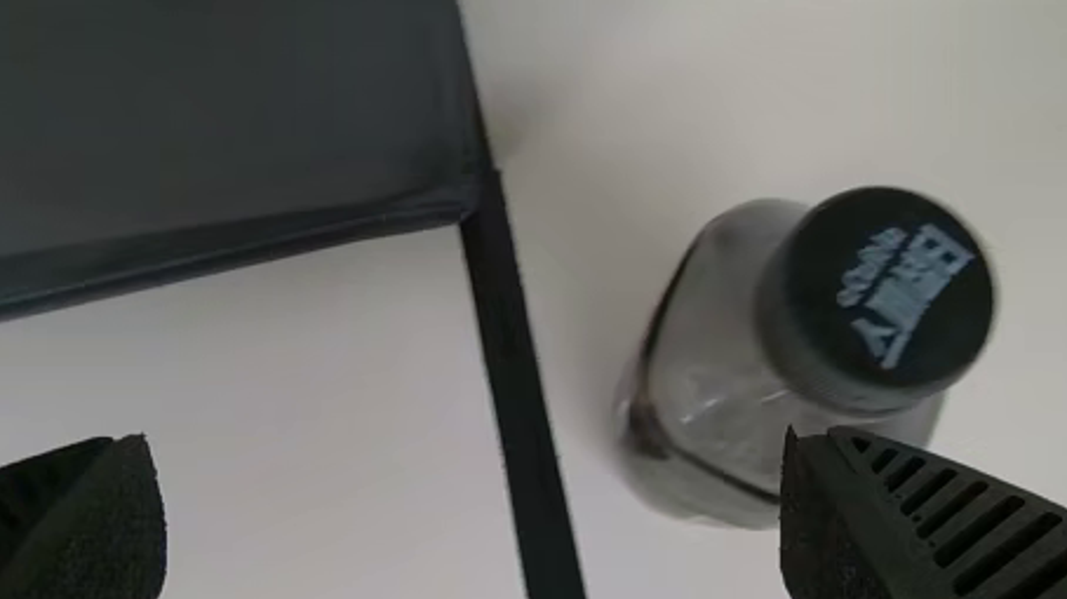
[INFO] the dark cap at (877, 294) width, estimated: 4.1 centimeters
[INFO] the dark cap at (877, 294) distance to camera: 16.1 centimeters
